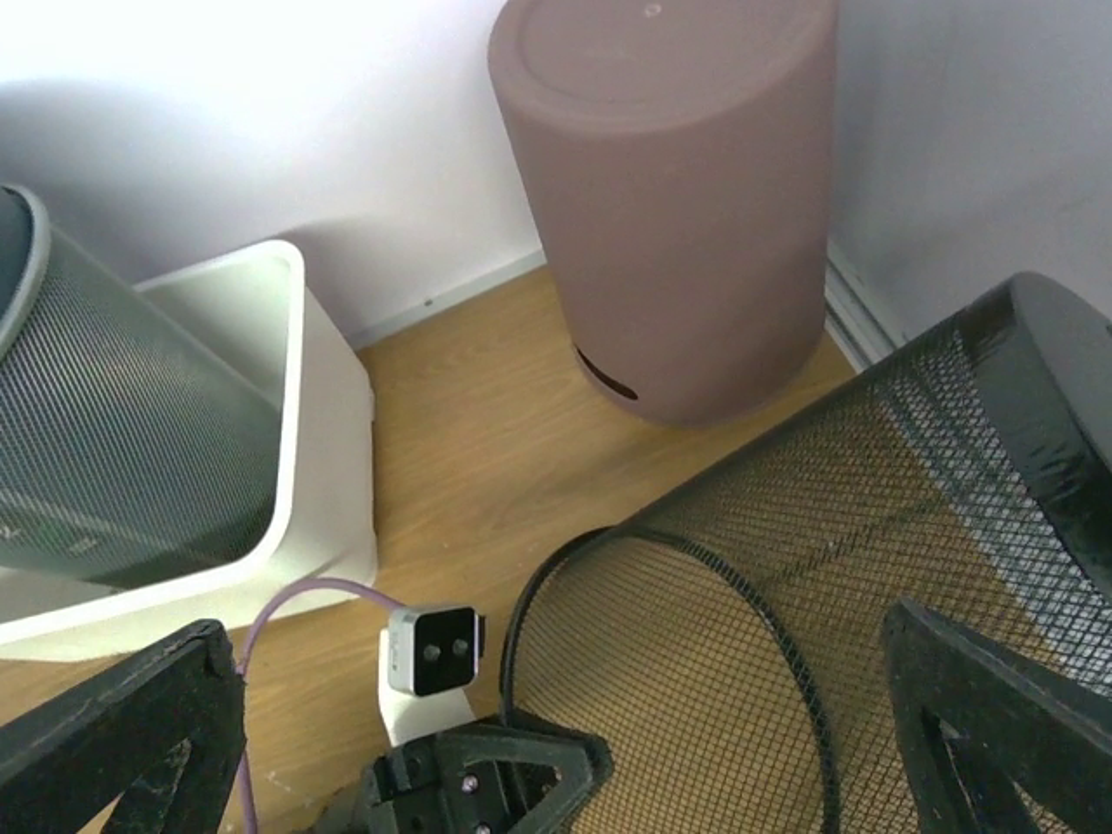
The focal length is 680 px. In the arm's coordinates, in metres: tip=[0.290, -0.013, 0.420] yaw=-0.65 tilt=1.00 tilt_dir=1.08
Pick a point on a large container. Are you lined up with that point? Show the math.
Large container: pixel (669, 125)
Spot straight below the gripper: (720, 769)
Gap right in the image ≈ 0.025 m (as if seen from straight overhead; perspective puts the point's pixel left of the landing spot)
Gap up in the image ≈ 0.263 m
Image right, in the arm's axes = (cos(yaw), sin(yaw)) = (cos(-0.65), sin(-0.65)) = (0.796, -0.605)
Image up, in the arm's axes = (-sin(yaw), cos(yaw)) = (0.605, 0.796)
Move = gap right × image right + gap up × image up = 0.025 × (0.796, -0.605) + 0.263 × (0.605, 0.796) = (0.179, 0.194) m
New position = tip + move = (0.290, -0.013) + (0.179, 0.194) = (0.469, 0.181) m
Distance to move = √(0.179² + 0.194²) = 0.264 m
Lined up (within 0.02 m)? 0.264 ≥ 0.02, so no
